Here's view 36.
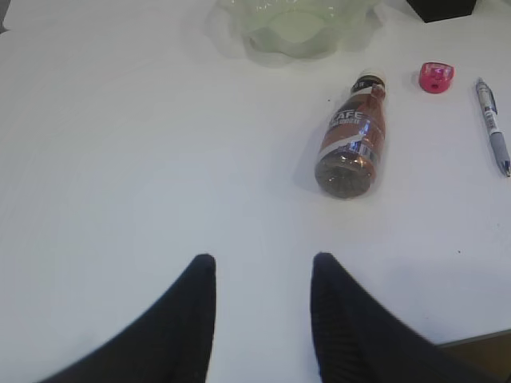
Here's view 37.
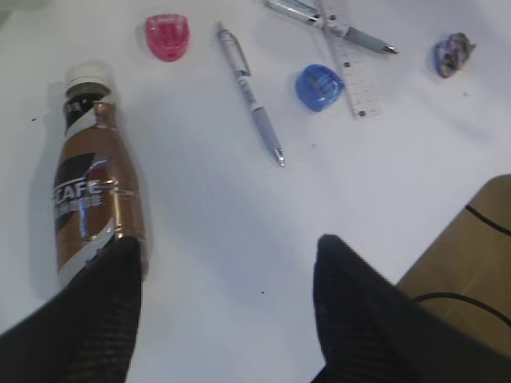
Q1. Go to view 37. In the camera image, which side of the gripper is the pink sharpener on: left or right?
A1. left

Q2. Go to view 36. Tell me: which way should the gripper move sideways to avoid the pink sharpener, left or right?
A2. left

